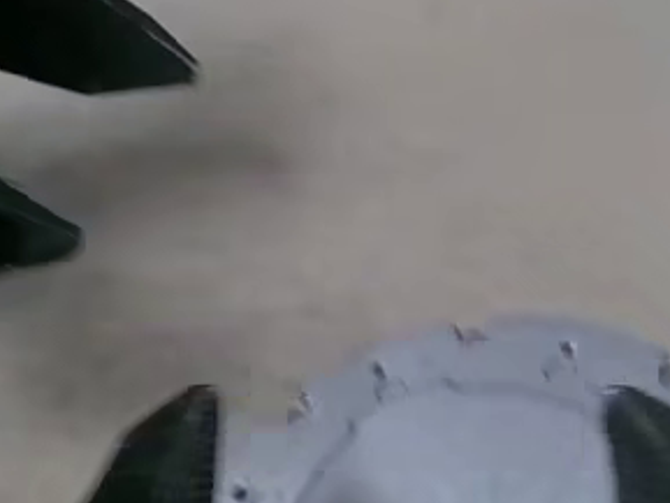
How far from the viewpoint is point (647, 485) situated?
0.286 feet

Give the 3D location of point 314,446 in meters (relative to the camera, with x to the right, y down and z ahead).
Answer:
(-0.003, 0.026, 0.121)

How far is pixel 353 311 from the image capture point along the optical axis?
205 millimetres

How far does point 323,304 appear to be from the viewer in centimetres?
20.7

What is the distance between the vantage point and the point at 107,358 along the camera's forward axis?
20.5cm

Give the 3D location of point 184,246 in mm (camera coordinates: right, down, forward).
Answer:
(-37, -1, 224)

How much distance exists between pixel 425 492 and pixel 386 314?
93mm

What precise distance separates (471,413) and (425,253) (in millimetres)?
97

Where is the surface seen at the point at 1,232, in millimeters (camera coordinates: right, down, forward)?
(-54, -3, 146)

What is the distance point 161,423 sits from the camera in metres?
0.089

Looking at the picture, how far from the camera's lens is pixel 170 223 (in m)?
0.230

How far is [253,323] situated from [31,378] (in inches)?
2.05

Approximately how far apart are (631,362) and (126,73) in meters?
0.137

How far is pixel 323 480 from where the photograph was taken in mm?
117

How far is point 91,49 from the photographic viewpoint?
210 mm

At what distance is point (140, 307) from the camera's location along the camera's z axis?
0.213 meters

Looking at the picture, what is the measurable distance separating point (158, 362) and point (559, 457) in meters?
0.112

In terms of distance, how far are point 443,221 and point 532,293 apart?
3.0cm
